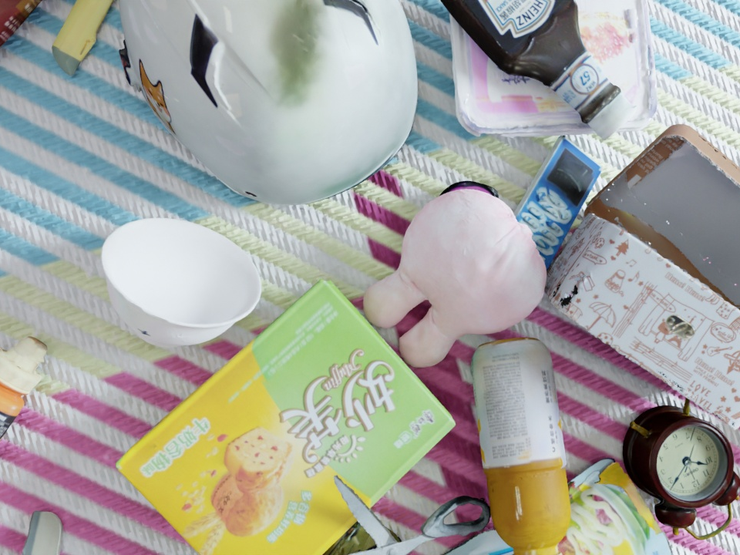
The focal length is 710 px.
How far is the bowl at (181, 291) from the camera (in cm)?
55.3
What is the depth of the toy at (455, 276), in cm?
57.6
